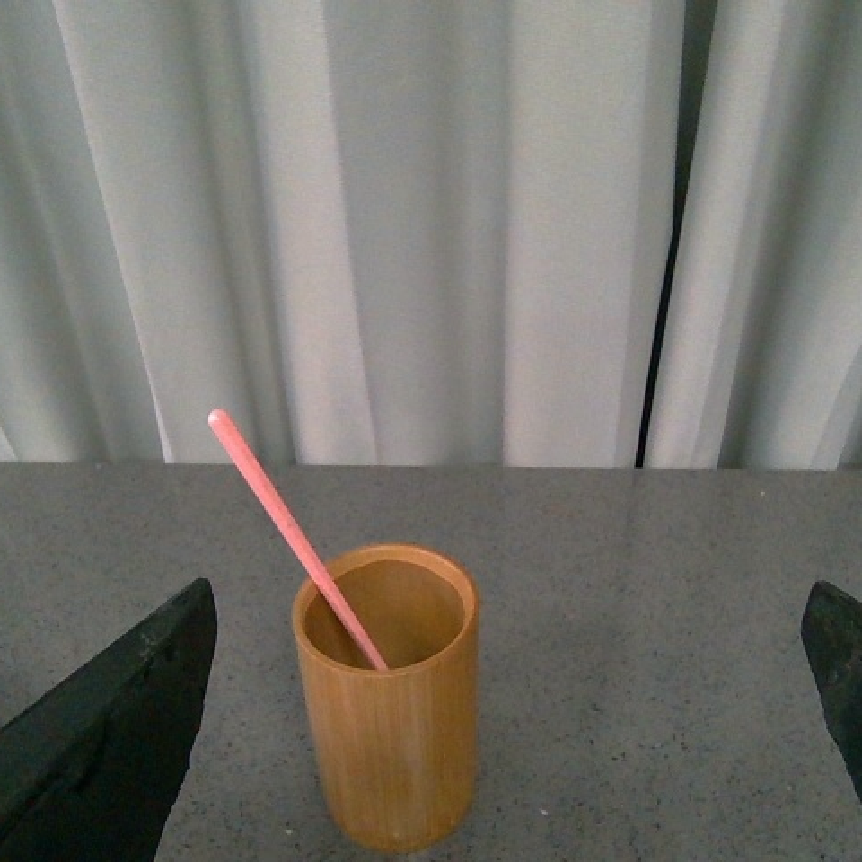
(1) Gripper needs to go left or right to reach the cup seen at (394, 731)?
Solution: Left, judging by the image.
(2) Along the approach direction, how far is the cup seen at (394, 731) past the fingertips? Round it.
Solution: 12 centimetres ahead.
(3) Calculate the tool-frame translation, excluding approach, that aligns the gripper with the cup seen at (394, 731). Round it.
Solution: Move 3 centimetres left and 18 centimetres down.
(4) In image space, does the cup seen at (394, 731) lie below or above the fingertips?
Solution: The cup seen at (394, 731) appears below the fingertips in the image.
